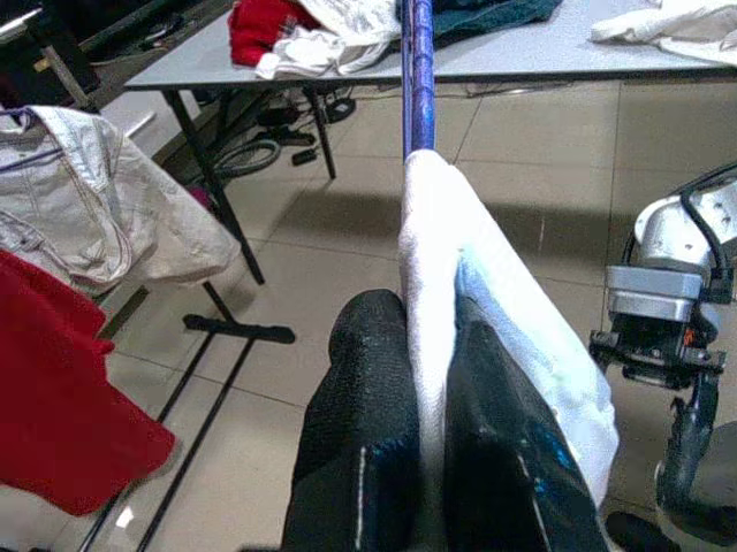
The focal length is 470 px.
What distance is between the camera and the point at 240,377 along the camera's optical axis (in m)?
1.255

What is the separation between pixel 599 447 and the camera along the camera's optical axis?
0.351 feet

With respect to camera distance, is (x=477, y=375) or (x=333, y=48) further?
(x=333, y=48)

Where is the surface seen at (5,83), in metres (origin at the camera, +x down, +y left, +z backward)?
(-0.476, 0.890, -1.124)

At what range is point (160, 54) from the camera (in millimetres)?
1443

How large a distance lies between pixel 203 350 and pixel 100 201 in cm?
61.8

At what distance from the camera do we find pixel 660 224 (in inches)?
13.76

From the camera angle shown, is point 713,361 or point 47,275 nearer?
point 713,361

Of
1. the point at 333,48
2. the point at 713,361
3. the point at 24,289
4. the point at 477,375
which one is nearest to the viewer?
the point at 477,375

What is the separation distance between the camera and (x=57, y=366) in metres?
0.768

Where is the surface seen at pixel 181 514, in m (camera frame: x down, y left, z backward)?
(0.533, 0.434, -1.054)

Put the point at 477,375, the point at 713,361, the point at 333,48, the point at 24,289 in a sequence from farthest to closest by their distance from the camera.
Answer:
the point at 333,48, the point at 24,289, the point at 713,361, the point at 477,375

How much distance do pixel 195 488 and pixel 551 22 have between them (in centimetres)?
122.8

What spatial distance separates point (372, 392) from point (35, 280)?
2.638 feet

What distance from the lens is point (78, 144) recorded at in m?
0.774

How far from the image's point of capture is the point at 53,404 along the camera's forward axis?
0.815m

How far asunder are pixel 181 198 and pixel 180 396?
0.594 meters

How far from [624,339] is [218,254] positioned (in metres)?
0.858

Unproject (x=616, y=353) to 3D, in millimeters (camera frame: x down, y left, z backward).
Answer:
(57, -186, -357)

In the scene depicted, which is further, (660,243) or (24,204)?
(24,204)

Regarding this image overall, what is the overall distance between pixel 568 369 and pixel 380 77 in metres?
0.819

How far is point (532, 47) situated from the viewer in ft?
2.603

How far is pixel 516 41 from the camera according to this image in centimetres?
81.5
